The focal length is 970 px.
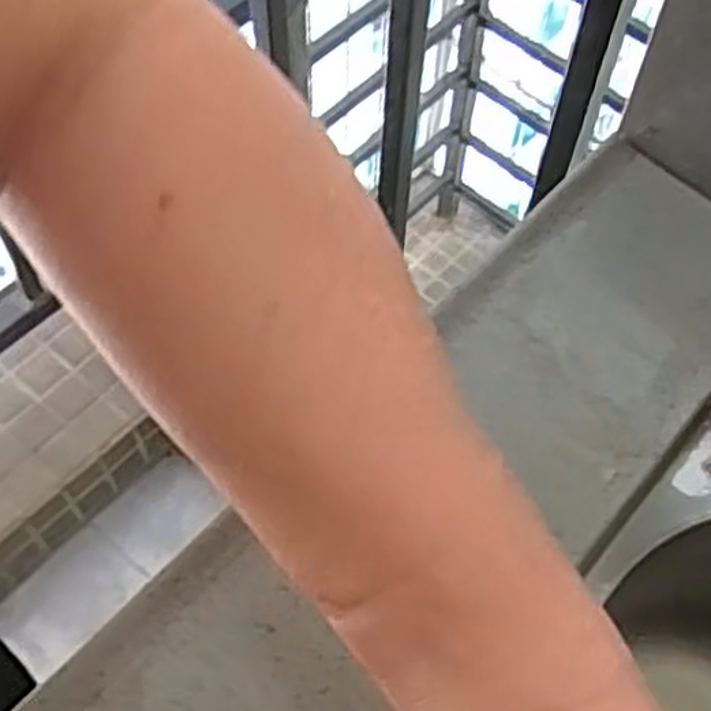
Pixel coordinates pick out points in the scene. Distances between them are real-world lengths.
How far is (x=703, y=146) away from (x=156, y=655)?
32.7 centimetres

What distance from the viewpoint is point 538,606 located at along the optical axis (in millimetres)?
224

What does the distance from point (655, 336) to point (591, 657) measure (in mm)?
231

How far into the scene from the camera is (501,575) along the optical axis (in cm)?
22.4

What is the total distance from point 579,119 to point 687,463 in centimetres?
21.3

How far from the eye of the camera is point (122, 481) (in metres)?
1.257

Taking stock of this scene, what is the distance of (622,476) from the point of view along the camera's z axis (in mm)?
389

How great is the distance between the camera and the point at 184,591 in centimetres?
36.3

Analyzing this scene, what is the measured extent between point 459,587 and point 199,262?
0.317 feet

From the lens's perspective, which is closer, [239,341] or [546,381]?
[239,341]

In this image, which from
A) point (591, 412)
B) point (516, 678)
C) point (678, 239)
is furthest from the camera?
point (678, 239)

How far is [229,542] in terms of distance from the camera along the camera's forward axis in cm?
37.4

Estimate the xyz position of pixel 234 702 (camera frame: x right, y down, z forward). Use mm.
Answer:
(-41, 120, 346)

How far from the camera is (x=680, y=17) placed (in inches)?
16.18

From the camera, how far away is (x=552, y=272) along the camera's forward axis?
0.439 meters

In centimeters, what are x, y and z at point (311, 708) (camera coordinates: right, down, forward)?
(-1.5, 12.4, 34.6)

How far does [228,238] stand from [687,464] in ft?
0.913

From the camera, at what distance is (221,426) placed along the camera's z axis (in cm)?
23.7

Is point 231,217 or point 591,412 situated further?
point 591,412

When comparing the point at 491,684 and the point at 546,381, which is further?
the point at 546,381

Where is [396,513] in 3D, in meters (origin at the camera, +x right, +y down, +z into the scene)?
(0.010, 0.037, 0.227)

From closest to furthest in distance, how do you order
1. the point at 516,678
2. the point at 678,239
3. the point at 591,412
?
the point at 516,678
the point at 591,412
the point at 678,239

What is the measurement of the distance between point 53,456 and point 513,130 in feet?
3.107
